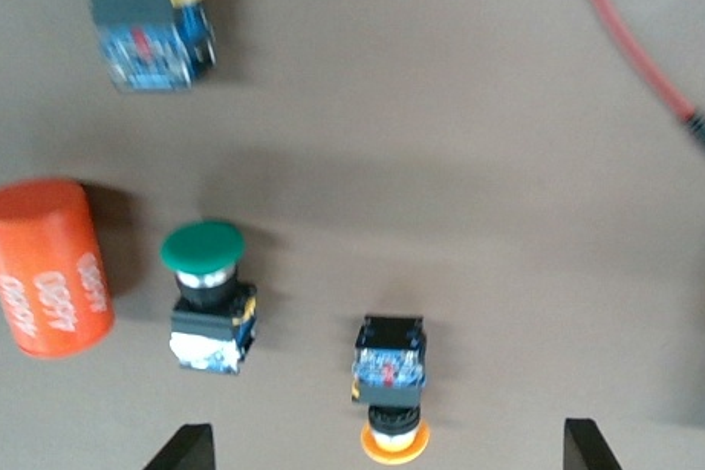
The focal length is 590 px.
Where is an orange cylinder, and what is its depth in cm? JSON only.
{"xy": [35, 233], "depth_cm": 26.9}
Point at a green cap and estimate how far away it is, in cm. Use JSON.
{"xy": [202, 248], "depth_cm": 28.6}
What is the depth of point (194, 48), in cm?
24.1
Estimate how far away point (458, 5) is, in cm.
24.1
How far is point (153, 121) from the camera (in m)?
0.278
